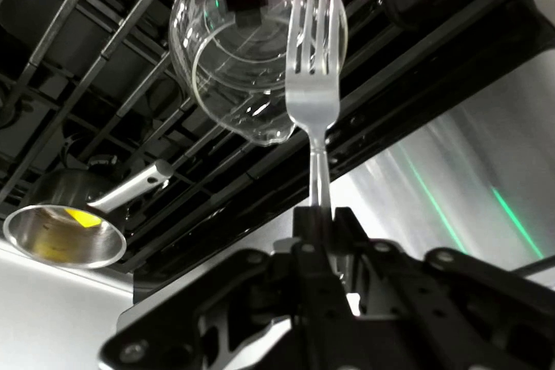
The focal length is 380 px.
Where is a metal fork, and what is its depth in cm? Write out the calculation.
Location: (312, 75)
Edge pixels: (286, 108), (339, 109)
Apparent size = √((339 − 286)² + (109 − 108)²) = 53 px
Physical size ≈ 2.6 cm
Distance = focal length × physical size / apparent size = 380 × 2.6 / 53 = 18.6 cm
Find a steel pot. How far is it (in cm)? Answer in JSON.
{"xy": [65, 227], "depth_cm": 58.6}
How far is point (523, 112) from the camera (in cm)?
46.7
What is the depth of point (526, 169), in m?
0.46
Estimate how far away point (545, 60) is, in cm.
46.0
